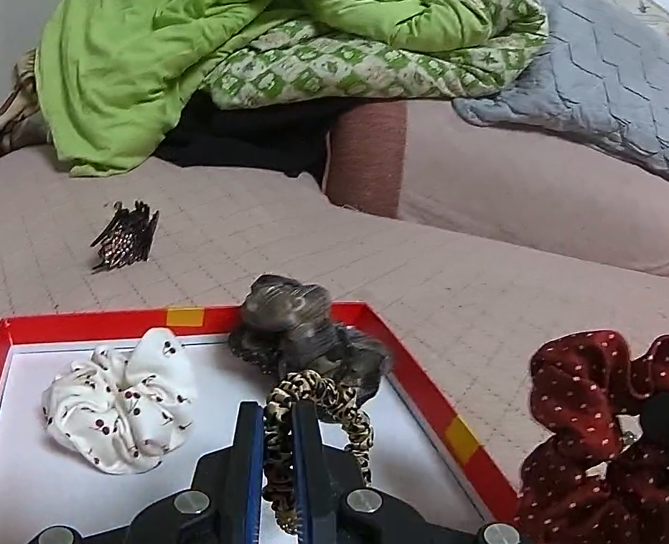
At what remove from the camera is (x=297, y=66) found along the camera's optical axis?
583mm

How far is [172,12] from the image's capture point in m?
0.536

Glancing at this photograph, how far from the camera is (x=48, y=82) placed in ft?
1.657

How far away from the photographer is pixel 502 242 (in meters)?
0.648

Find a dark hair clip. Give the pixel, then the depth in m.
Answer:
(128,237), 0.361 m

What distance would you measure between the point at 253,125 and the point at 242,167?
6.7 cm

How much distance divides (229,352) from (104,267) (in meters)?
0.162

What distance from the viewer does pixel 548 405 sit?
0.153 m

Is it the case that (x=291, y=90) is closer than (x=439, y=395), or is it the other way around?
(x=439, y=395)

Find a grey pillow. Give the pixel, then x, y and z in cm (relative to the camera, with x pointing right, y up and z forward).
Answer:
[611, 86], at (51.8, 34.3, 64.2)

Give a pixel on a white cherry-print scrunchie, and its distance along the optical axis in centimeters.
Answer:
(123, 406), 18.1 centimeters

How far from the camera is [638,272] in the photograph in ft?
2.277

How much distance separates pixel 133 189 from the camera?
0.497 metres

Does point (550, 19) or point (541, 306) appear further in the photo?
point (550, 19)

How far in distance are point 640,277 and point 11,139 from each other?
1.118 meters

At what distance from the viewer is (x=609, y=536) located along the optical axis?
0.118 m

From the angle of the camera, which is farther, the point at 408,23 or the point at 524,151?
the point at 524,151

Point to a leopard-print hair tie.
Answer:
(329,402)

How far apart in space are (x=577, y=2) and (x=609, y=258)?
493 millimetres

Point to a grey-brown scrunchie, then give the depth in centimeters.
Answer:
(303, 331), 22.7 centimeters

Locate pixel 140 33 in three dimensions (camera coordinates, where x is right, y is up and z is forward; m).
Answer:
(-0.261, 0.344, 0.515)

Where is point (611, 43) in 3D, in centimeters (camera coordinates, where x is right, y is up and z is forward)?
(55.6, 44.9, 65.3)
